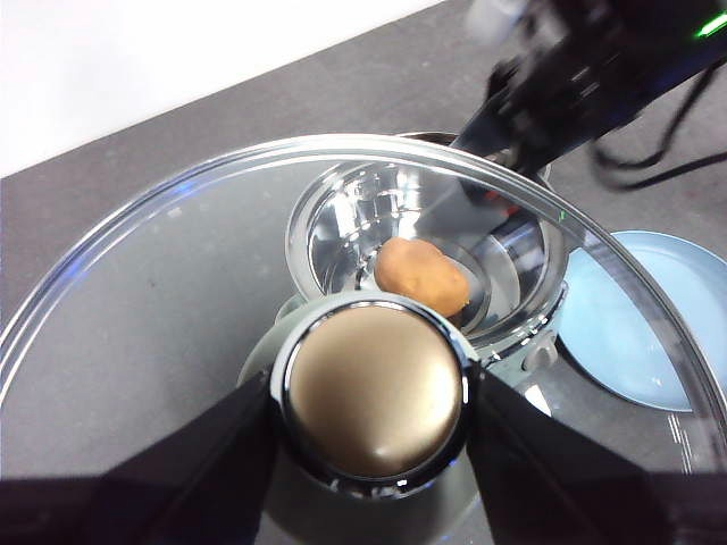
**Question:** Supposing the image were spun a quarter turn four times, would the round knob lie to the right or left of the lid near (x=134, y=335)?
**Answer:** right

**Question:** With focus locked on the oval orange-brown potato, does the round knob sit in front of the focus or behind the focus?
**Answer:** in front of the focus

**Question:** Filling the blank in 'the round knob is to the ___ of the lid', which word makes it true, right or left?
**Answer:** right

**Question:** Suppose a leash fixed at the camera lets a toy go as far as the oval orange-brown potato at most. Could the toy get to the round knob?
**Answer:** yes

